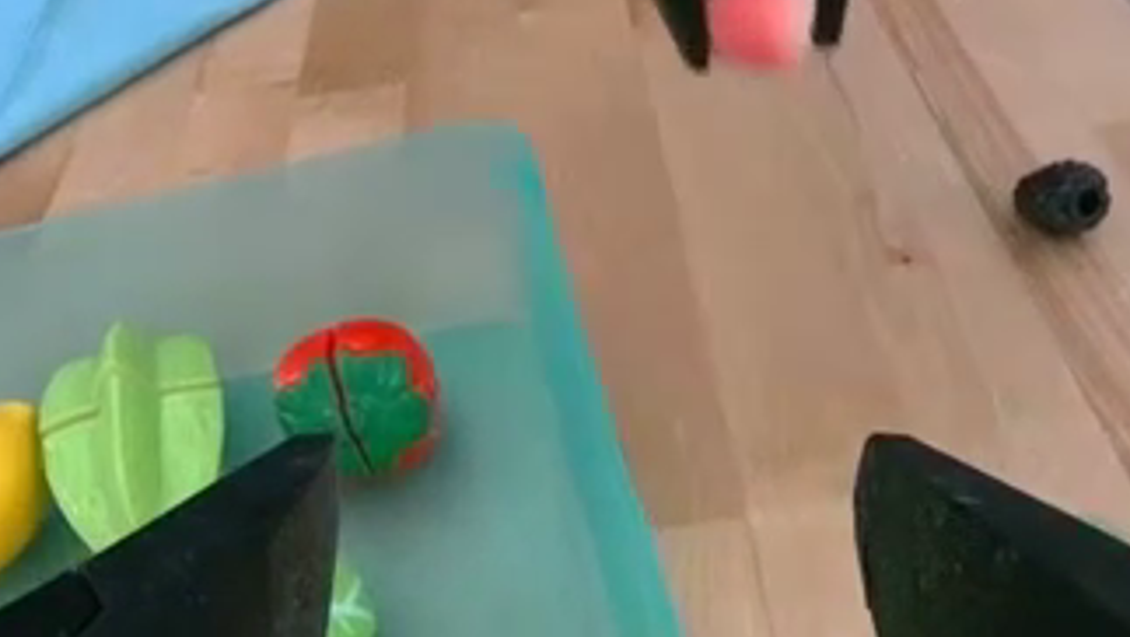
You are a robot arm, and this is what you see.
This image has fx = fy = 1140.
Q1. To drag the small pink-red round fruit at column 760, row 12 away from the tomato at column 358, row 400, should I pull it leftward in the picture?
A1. no

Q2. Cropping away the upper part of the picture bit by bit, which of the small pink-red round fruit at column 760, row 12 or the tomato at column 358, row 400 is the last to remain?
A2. the tomato

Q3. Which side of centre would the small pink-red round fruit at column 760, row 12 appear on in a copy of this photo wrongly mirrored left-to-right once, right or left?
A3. left

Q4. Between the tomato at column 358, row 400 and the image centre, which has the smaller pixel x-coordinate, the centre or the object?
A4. the object

